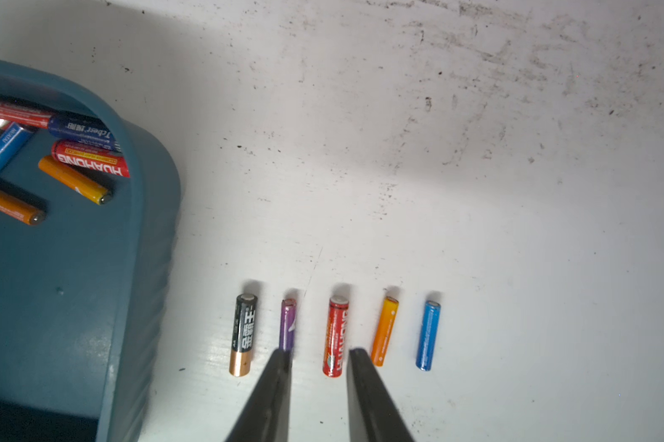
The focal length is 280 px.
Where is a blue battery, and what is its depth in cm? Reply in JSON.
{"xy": [433, 307], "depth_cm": 18.9}
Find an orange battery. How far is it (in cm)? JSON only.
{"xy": [66, 174], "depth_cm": 17.6}
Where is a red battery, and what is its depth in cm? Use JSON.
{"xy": [338, 303], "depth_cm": 18.4}
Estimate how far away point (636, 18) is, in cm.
18.8
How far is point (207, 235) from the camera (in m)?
0.189
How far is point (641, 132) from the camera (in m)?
0.193
